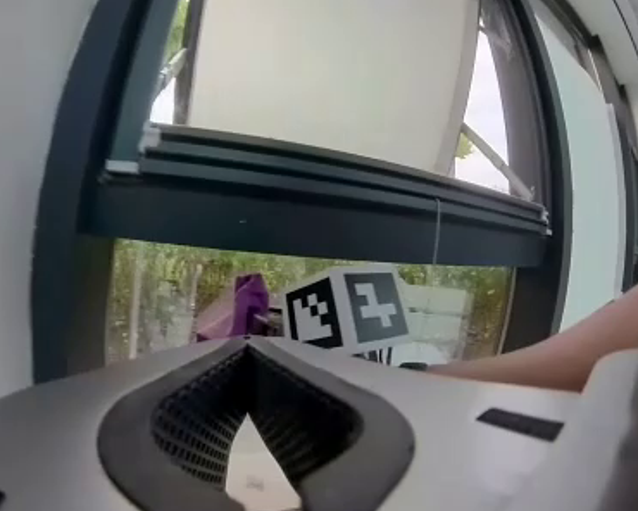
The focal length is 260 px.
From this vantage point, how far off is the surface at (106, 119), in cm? Approximately 16.5 centimeters
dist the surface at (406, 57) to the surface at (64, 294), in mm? Approximately 853 millimeters
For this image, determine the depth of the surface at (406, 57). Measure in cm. Approximately 59.3 centimeters
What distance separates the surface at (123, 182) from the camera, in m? Approximately 0.198 meters
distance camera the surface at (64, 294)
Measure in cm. Approximately 15.9 centimeters
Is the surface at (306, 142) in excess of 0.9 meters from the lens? No
